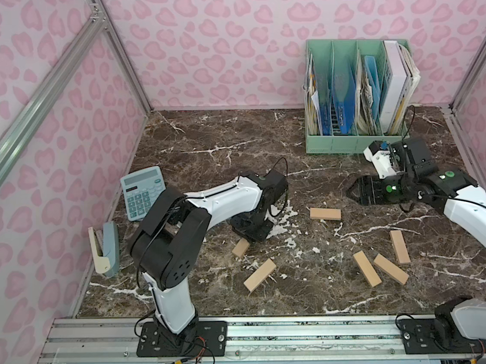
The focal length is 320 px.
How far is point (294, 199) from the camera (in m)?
0.986
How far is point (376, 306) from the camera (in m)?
0.797
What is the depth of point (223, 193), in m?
0.586
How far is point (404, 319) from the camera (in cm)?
76.9
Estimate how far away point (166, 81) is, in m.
1.186
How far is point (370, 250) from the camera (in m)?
0.886
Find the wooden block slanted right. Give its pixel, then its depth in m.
(384, 263), 0.852 m
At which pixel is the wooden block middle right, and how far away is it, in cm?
(364, 263), 85.3 cm
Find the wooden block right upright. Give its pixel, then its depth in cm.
(400, 247), 88.4 cm
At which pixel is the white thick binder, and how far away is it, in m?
(393, 114), 1.063 m
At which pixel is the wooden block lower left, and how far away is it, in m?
(266, 267), 0.851 m
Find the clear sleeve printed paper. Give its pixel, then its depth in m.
(315, 50), 1.066 m
